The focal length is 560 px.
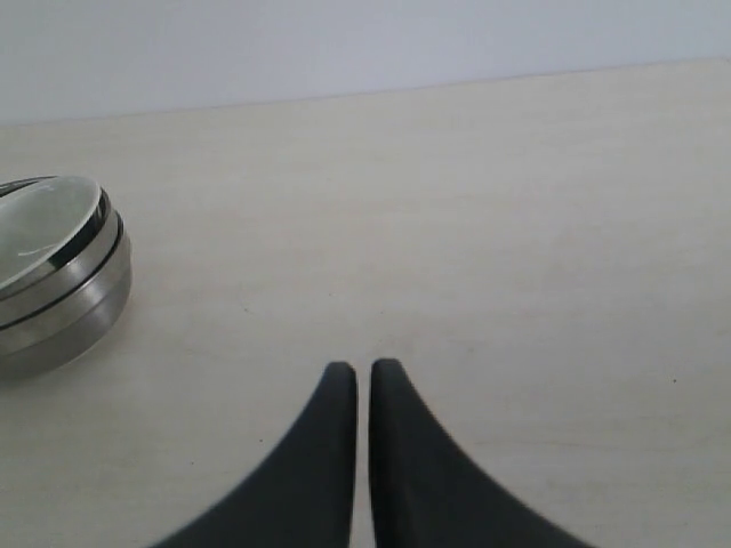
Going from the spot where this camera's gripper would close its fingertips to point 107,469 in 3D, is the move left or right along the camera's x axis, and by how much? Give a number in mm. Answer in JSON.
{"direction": "left", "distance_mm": 134}

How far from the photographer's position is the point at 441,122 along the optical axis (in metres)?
0.582

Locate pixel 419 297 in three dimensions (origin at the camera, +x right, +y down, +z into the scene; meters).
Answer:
(0.038, 0.031, 0.379)

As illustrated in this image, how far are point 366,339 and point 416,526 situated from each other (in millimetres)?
293

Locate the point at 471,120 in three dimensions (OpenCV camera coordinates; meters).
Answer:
(0.110, -0.134, 0.580)

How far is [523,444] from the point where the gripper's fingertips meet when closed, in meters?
0.198

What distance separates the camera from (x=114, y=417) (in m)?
0.326

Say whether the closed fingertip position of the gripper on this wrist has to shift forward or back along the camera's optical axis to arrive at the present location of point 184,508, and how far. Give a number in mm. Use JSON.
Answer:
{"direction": "forward", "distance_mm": 158}

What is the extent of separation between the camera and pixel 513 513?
0.218 feet

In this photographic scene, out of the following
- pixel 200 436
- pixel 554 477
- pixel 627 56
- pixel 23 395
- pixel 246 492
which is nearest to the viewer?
pixel 246 492

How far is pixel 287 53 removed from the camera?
0.630m

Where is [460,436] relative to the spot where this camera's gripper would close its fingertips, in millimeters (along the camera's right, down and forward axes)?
(51, 65, 174)

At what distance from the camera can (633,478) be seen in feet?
0.879

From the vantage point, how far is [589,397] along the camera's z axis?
1.002ft

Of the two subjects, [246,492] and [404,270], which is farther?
[404,270]

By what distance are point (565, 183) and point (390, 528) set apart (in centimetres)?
44.0

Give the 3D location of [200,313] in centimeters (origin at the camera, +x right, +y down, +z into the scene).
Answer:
(-11.2, 4.3, 38.8)

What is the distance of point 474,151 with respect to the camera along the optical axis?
0.528 metres

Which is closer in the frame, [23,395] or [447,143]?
[23,395]

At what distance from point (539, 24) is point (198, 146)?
38.9cm

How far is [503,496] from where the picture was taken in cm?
7.1

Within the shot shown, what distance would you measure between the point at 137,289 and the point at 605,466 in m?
0.325

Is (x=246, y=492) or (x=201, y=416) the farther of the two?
(x=201, y=416)

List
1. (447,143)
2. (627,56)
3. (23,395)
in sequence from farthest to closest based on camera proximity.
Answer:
(627,56) → (447,143) → (23,395)

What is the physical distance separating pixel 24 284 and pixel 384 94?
45.3 cm

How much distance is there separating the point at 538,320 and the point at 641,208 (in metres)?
0.151

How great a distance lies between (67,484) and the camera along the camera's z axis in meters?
0.295
